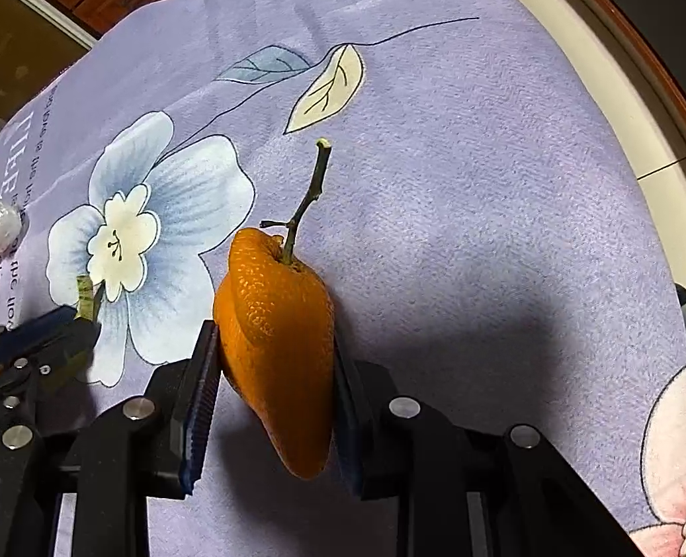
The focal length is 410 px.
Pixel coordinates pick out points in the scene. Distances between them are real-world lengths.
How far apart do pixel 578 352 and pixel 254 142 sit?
163mm

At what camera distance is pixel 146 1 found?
95.7 centimetres

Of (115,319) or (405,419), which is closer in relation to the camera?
(405,419)

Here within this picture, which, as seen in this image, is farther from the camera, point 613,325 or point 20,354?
point 20,354

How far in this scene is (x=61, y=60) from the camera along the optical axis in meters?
0.997

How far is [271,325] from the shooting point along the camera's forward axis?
0.091m

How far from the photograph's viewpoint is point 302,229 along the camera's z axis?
162mm

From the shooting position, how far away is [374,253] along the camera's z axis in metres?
0.149

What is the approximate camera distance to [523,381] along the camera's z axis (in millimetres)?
121

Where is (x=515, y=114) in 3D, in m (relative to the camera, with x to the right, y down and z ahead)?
(0.070, -0.060, 0.139)

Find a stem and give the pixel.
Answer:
[316,185]

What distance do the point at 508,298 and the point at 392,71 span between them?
10.8cm

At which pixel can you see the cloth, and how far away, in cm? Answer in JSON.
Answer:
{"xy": [442, 135], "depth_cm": 14.9}

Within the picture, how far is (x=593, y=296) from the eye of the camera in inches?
4.61

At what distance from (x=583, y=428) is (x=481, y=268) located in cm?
6.6

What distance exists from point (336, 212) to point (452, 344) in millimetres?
67

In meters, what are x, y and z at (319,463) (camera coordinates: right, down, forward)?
(-0.004, 0.047, 0.096)

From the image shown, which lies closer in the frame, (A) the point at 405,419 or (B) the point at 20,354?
(A) the point at 405,419

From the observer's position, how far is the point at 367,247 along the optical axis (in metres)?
0.150
